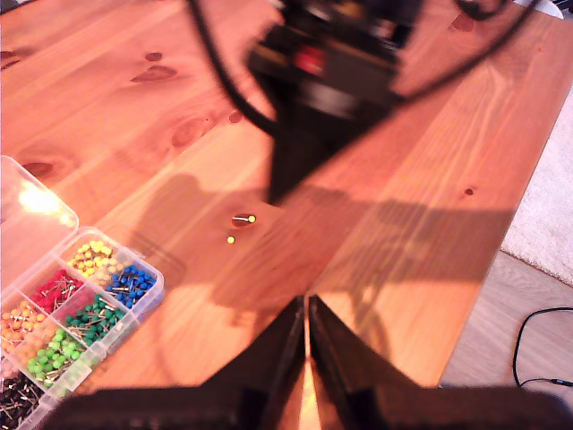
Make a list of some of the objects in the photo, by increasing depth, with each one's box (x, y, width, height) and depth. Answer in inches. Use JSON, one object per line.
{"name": "clear plastic compartment box", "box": [0, 155, 164, 275], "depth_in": 10.1}
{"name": "white rug", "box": [501, 88, 72, 198], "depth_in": 46.6}

